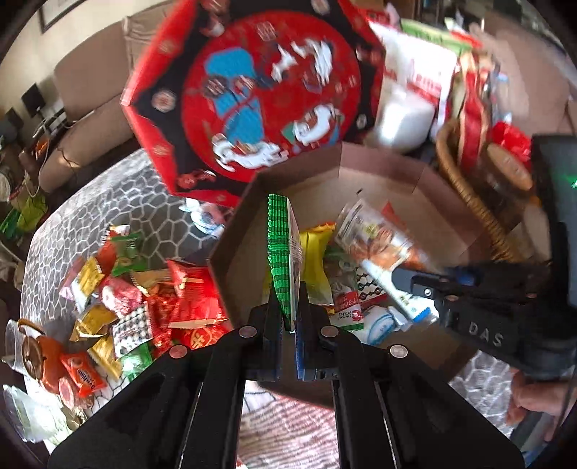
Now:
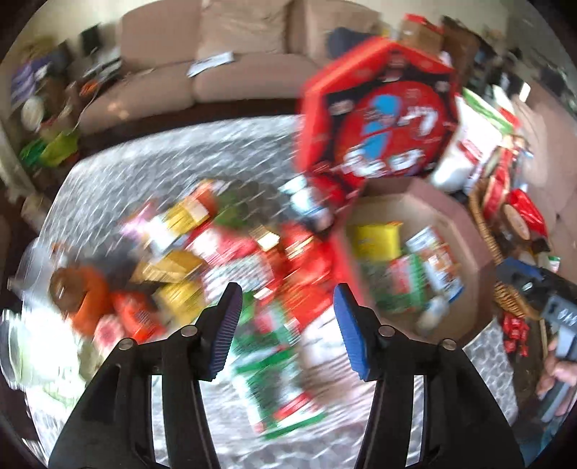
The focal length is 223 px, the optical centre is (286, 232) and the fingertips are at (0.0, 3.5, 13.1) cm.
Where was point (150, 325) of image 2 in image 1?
[90, 381]
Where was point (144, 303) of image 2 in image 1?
[83, 361]
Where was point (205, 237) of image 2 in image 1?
[107, 291]
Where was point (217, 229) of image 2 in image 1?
[112, 282]
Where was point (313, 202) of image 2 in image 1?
[211, 217]
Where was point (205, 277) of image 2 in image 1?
[113, 332]
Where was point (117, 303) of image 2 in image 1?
[64, 365]
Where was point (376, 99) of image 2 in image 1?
[208, 65]
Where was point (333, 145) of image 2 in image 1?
[190, 146]
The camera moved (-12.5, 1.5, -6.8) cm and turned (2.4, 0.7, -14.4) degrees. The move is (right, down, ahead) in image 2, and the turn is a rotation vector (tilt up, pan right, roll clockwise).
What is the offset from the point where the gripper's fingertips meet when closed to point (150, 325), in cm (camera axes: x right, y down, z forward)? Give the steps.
Same point in image 1: (90, 381)
Lens distortion: too large to triangulate
Depth ~ 19.8 cm
Right of the camera ~ -15.1 cm
Down from the camera ~ 10.3 cm
From the fingertips = (right, down, depth) - fingertips = (-15.1, 10.3, 19.8) - (0.0, 3.5, 13.1) = (-15.1, 6.8, 6.7) cm
Is that point where the fingertips would close? no
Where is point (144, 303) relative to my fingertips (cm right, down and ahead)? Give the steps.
Same point in image 1: (83, 361)
Lens distortion: too large to triangulate
Depth ~ 21.7 cm
Right of the camera ~ -17.0 cm
Down from the camera ~ 8.5 cm
From the fingertips = (right, down, depth) - fingertips = (-17.0, 8.5, 21.7) - (0.0, 3.5, 13.1) = (-17.0, 5.0, 8.6) cm
Is that point where the fingertips would close? no
